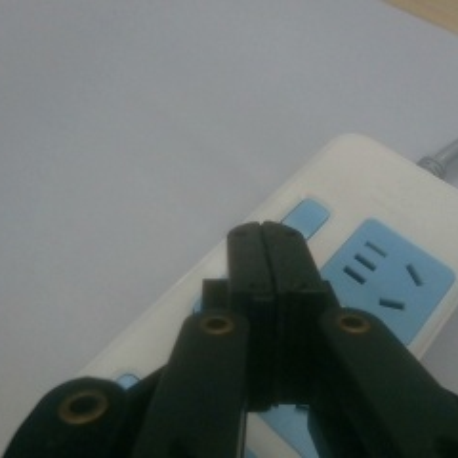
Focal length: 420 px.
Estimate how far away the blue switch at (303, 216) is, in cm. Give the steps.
Real size ≈ 1.2 cm
Opposite edges: (294, 207), (317, 229)
Size in pixels = sqrt((317 - 294)^2 + (229 - 207)^2) = 32 px
Depth = focal length * real size / size in pixels = 420 * 1.2 / 32 = 15.8 cm
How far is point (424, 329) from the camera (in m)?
0.125
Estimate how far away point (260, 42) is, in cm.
24.4
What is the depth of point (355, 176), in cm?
15.7
